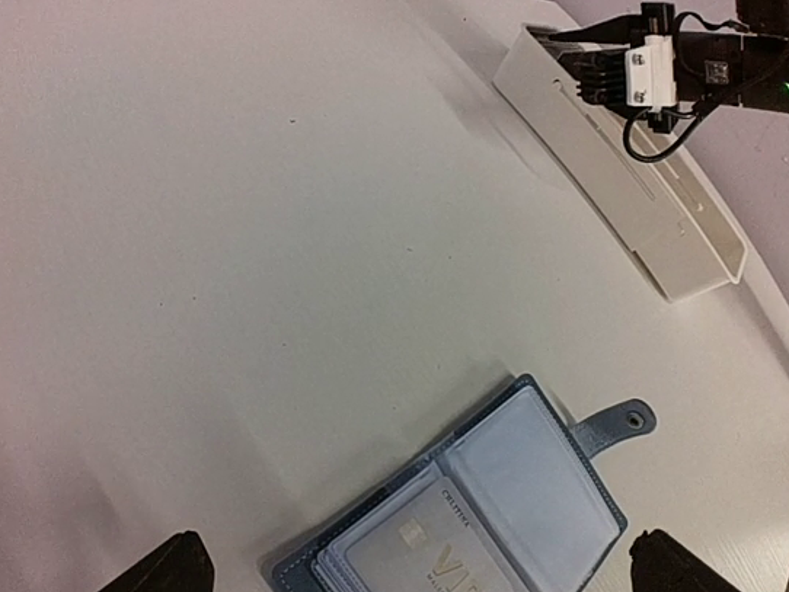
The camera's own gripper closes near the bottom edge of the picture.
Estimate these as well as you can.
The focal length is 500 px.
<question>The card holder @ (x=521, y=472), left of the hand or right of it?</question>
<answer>Right.</answer>
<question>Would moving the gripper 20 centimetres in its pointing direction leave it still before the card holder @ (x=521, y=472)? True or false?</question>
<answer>False.</answer>
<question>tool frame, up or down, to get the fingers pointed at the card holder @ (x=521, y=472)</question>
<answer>Down.</answer>
